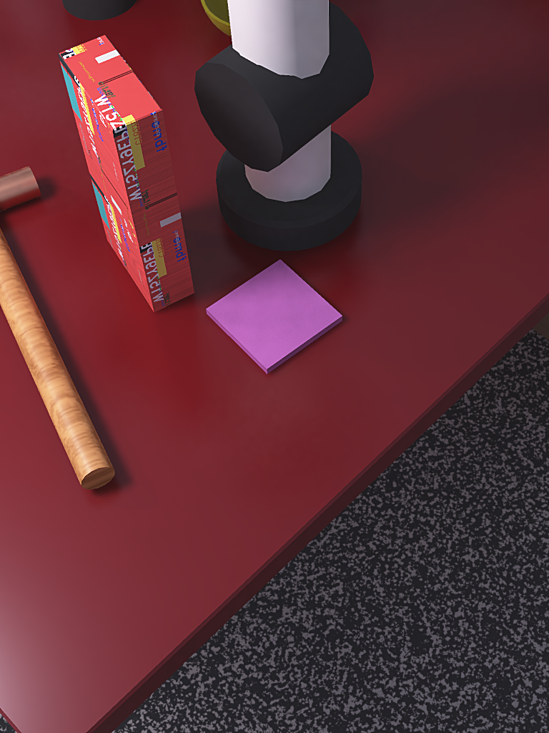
### Which one is deeper in the image, the box at (129, 170) or the tile at (274, 316)?
tile

### Estimate how far from the lens the spot at pixel (497, 373) is. Answer in cm. Just the number.
162.8

### What's the camera's distance to the spot at pixel (319, 417)? Answer in cm. Just the number.
78.9

### So how far away from us is the spot at pixel (148, 257) in this picture? Answer in cm. Just the number.
79.7

### Which has the larger distance to the camera, the spot at pixel (88, 428) or the spot at pixel (226, 25)?
spot at pixel (226, 25)

### What's the depth to the spot at pixel (249, 312)? Answer in cm. Just the number.
83.7

